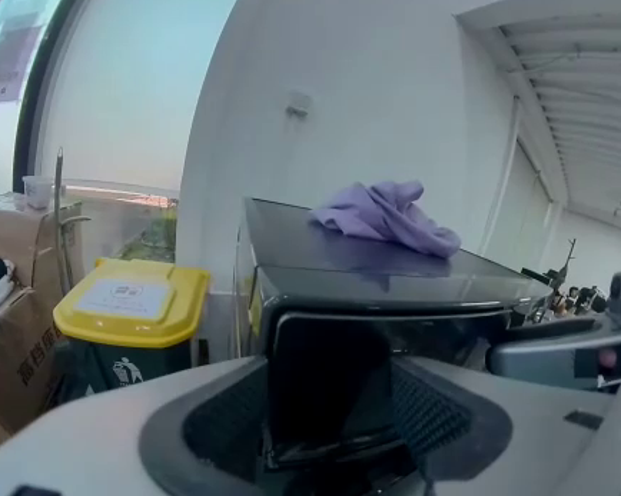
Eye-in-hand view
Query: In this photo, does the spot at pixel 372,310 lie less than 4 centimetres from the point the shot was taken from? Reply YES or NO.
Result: NO
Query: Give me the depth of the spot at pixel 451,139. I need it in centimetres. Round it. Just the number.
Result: 114
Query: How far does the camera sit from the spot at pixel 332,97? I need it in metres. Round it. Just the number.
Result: 0.81
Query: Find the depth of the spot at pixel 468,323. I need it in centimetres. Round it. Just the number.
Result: 11
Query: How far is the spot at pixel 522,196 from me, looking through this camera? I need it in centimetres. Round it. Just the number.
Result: 216
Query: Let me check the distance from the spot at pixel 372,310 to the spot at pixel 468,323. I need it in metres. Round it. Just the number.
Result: 0.07
